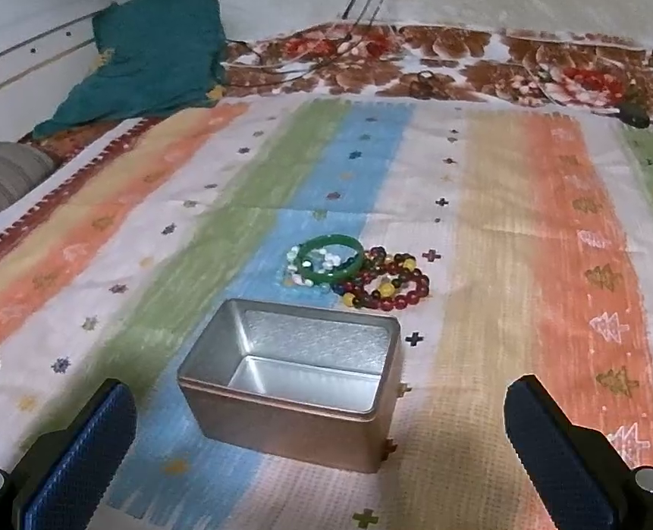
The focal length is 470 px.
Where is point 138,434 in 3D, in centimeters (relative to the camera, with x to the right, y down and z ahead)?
(-15.2, 13.7, 33.9)

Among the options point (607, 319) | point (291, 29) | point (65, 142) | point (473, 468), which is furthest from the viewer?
point (291, 29)

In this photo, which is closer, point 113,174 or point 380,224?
point 380,224

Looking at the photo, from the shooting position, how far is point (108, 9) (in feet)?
3.90

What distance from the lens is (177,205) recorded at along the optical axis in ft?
2.05

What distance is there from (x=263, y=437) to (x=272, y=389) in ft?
0.20

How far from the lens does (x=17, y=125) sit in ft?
3.25

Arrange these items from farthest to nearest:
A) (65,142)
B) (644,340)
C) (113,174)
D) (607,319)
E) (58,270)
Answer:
1. (65,142)
2. (113,174)
3. (58,270)
4. (607,319)
5. (644,340)

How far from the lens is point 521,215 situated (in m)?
0.52

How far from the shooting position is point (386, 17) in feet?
3.47

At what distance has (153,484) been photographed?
295mm

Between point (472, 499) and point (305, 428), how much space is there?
12.2cm

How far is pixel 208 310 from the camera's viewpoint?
455 mm

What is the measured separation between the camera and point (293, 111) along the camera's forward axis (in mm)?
861

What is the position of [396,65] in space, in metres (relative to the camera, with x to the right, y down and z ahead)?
(0.157, -0.448, 0.975)

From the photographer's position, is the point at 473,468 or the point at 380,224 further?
the point at 380,224

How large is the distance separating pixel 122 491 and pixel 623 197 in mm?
658

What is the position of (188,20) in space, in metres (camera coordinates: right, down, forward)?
(-0.377, -0.666, 1.109)

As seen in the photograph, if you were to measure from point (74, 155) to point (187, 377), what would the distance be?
75.8 centimetres

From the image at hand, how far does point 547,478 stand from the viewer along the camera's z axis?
8.5 cm

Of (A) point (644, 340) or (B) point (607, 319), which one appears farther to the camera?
(B) point (607, 319)

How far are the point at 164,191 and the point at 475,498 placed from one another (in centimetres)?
58.6

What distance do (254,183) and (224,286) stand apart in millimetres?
220
